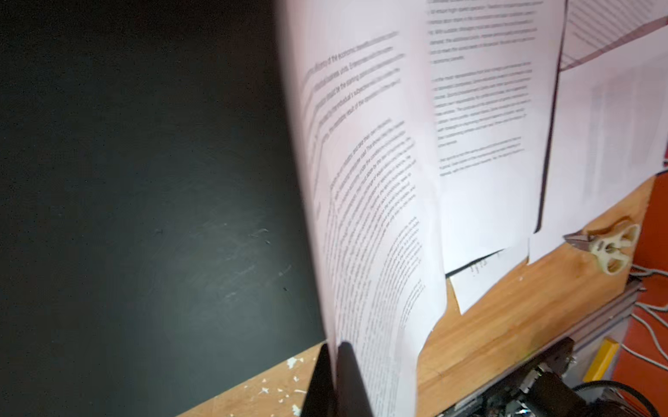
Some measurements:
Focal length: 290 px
(1) Is pixel (x=99, y=157) nearer to the point the photo was taken from than pixel (x=55, y=384)?
Solution: Yes
(2) Which has the lower depth value, pixel (x=188, y=100) or pixel (x=638, y=15)?
Solution: Pixel (x=188, y=100)
(3) Are the camera and pixel (x=36, y=220) separated by more than 8 cm?
Solution: Yes
